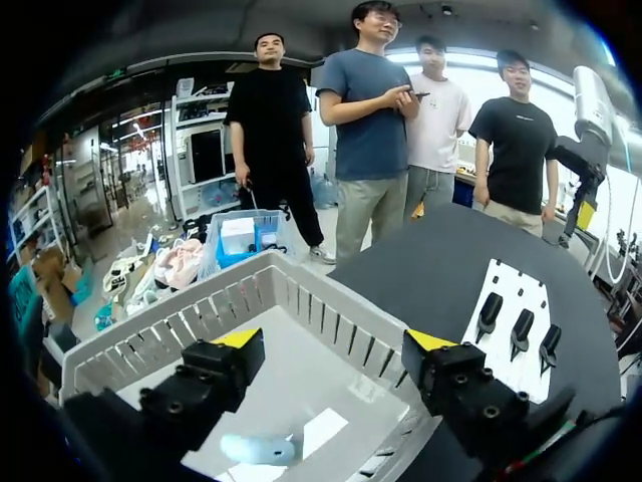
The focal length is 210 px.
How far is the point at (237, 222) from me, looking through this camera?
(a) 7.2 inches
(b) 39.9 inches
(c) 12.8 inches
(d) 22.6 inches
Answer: d
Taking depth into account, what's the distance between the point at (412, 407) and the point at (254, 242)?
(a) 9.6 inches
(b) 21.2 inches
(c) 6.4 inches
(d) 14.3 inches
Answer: b
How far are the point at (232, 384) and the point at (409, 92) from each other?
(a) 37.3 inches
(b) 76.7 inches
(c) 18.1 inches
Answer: a
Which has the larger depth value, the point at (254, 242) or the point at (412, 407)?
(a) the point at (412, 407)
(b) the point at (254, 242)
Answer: b
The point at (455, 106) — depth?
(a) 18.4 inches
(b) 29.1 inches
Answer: b
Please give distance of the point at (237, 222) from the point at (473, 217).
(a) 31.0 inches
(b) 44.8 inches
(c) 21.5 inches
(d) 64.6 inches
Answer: a
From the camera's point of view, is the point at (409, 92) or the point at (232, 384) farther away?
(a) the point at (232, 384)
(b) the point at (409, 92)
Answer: b
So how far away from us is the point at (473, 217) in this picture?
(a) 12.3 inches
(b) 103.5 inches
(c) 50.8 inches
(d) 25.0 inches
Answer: d
